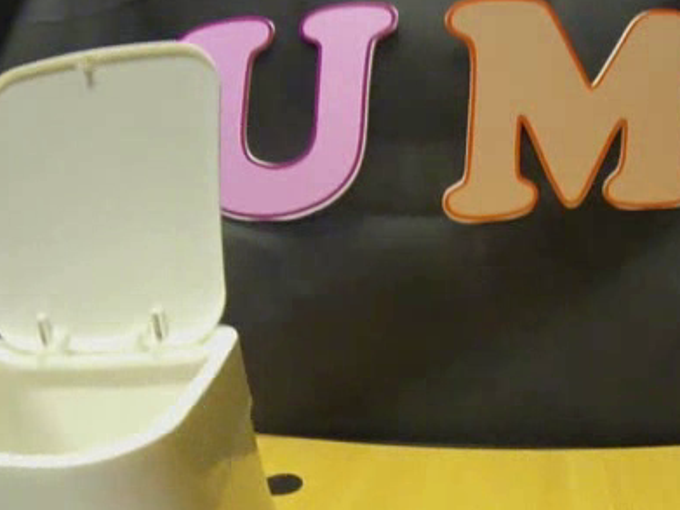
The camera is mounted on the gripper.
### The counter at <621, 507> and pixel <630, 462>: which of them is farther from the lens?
pixel <630, 462>

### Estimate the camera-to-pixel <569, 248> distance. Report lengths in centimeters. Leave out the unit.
62

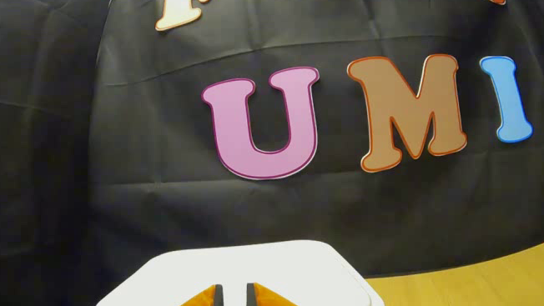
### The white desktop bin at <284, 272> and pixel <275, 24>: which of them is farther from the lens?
pixel <275, 24>

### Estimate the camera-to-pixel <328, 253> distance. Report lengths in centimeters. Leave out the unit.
25

